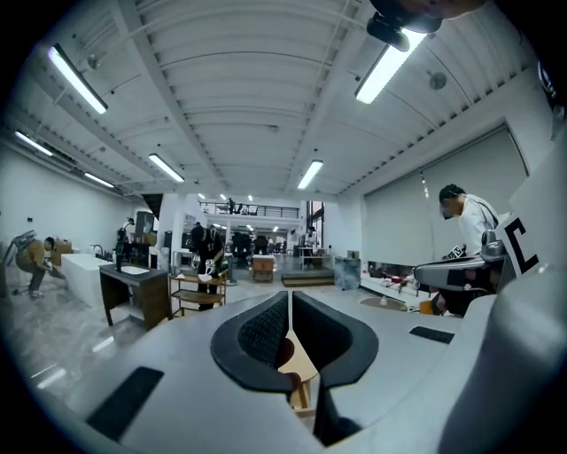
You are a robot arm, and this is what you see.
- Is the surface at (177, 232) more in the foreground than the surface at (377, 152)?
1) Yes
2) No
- 2
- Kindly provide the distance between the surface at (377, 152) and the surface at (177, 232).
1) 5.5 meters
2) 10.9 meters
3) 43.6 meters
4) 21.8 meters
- 1
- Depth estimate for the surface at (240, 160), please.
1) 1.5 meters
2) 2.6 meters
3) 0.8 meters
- 2
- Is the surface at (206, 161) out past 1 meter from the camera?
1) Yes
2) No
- 1
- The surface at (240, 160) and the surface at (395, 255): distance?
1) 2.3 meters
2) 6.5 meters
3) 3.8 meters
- 3
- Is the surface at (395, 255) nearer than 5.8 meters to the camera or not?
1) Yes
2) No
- 1
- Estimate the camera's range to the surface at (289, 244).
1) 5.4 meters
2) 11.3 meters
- 1
